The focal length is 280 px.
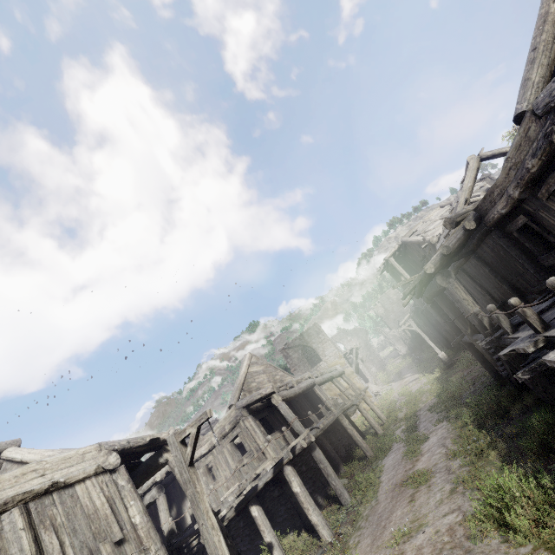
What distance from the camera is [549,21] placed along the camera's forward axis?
208 inches

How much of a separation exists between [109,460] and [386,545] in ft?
24.4

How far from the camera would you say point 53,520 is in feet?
20.6

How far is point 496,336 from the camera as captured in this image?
23.7 ft

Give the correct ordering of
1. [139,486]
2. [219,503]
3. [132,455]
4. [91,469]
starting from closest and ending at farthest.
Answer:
1. [91,469]
2. [132,455]
3. [139,486]
4. [219,503]

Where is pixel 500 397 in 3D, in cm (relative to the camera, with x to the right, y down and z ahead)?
(731, 393, 908)

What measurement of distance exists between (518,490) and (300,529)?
33.5 feet

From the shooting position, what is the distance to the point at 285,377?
20.6 metres

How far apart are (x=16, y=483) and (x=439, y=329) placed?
33.4 metres

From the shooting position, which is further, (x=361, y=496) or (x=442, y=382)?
(x=442, y=382)

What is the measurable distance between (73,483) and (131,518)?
5.79 ft

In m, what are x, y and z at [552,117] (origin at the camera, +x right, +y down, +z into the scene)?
(4.65, -2.70, 4.68)

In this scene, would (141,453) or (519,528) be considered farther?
(141,453)

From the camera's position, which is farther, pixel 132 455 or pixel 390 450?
pixel 390 450

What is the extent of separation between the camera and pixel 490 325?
8062 millimetres

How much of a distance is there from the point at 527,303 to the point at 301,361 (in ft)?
87.0

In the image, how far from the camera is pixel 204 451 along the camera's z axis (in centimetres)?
1477

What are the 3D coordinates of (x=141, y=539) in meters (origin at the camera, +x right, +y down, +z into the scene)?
(-3.48, 6.74, 7.12)

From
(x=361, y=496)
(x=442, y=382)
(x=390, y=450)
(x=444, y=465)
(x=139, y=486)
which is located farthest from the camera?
(x=442, y=382)

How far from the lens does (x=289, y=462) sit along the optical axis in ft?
33.6

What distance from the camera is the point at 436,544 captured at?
17.2 feet

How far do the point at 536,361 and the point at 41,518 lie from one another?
1083 centimetres

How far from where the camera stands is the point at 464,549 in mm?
4652
